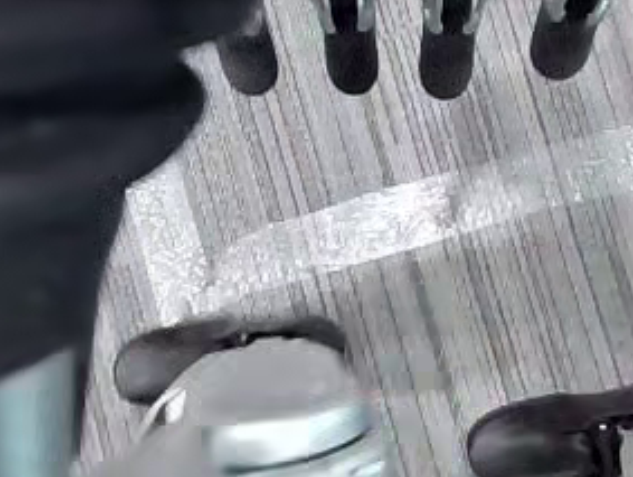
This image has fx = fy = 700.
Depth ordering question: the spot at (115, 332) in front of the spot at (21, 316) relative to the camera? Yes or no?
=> No.
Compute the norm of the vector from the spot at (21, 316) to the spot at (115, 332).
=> 63.5 centimetres.
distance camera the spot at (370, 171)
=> 62.3 centimetres.
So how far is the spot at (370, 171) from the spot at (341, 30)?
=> 45.5 centimetres.
